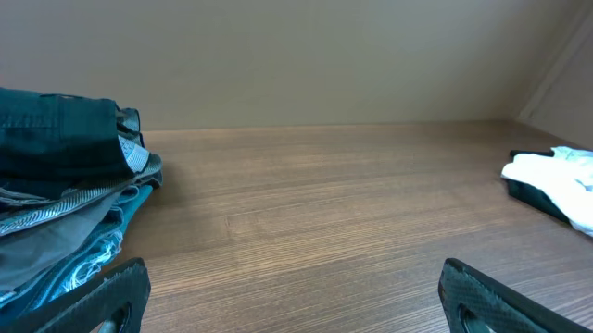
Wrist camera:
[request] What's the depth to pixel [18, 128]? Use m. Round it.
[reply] The depth is 0.21 m.
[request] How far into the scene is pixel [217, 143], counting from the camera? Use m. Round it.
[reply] It's about 0.55 m away.
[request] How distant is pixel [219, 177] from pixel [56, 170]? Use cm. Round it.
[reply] ~23 cm
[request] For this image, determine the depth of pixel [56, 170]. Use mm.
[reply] Approximately 233 mm.
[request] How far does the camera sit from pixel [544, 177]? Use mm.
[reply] Roughly 540 mm.
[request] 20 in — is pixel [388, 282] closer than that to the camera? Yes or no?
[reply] yes
